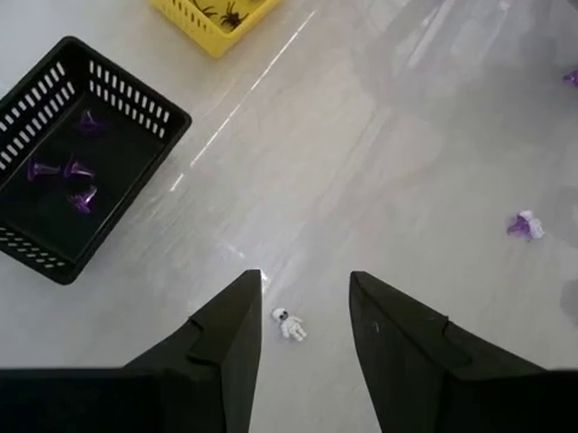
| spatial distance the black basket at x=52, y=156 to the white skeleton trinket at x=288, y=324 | 24.3 cm. |
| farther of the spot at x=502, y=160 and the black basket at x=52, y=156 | The spot at x=502, y=160. |
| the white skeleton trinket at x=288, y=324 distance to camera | 34.6 cm. |
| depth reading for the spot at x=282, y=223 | 36.8 cm. |
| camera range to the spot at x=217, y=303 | 8.2 cm. |
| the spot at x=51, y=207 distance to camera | 29.9 cm. |
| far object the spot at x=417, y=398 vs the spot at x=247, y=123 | The spot at x=247, y=123. |
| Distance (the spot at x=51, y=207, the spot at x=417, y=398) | 31.5 cm. |
